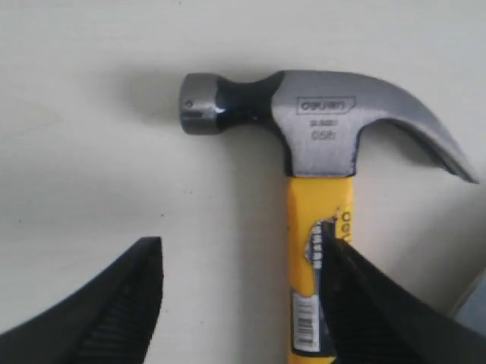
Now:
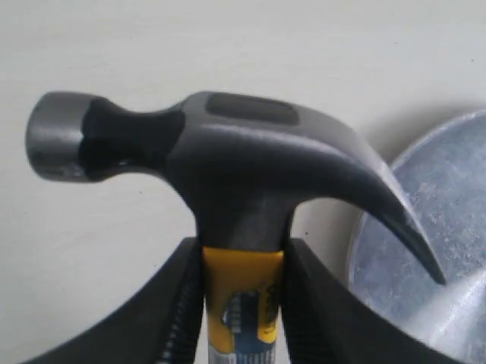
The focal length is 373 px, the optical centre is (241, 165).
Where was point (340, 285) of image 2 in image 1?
on the gripper
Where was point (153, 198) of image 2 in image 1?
[185, 222]
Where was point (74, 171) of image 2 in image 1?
moved
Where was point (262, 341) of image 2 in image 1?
moved
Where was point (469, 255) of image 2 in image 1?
out of view
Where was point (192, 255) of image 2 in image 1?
on the gripper
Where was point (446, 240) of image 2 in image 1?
out of view
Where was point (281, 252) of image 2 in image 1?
on the gripper
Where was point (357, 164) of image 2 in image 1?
moved
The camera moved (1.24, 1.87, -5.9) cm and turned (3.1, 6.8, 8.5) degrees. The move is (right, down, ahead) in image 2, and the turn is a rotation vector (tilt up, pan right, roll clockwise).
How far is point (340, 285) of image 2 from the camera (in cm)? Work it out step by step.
Match in image 1: it moves with the camera, so can't triangulate
Depth ≈ 8.8 cm
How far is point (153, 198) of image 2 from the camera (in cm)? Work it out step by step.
Match in image 1: (185, 222)
Lens distortion: small
Without the rotation = (185, 222) rotated by (-3.1, -6.8, -8.5) degrees = (149, 256)
Shift in y = 256 − 198 = 58 px
Pixels from centre = 256 − 165 = 91 px
Depth = (focal length × move down − pixels from centre × move ahead) ÷ shift = (373 × 1.87 − 91 × (-5.9)) ÷ 58 = (697.51 − (-536.9)) ÷ 58 = 1234.41 ÷ 58 = 21.3 cm
